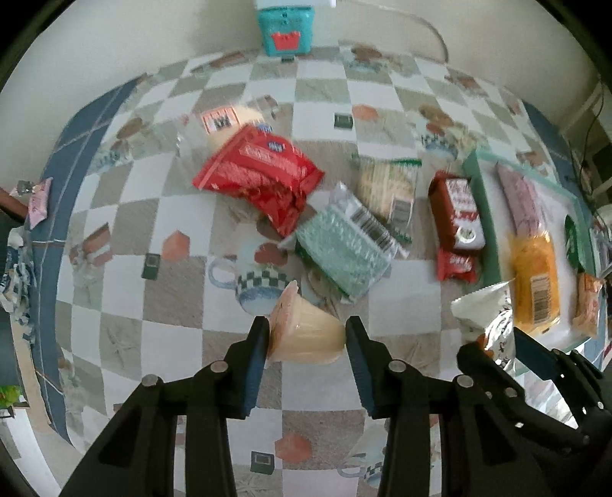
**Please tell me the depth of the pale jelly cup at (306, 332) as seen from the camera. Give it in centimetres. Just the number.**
10.1

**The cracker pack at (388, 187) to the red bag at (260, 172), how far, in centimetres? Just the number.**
10.2

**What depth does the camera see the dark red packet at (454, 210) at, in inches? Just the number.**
6.6

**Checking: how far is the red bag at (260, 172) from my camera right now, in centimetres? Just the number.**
16.1

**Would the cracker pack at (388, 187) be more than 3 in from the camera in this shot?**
Yep

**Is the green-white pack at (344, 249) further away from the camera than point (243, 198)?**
Nope

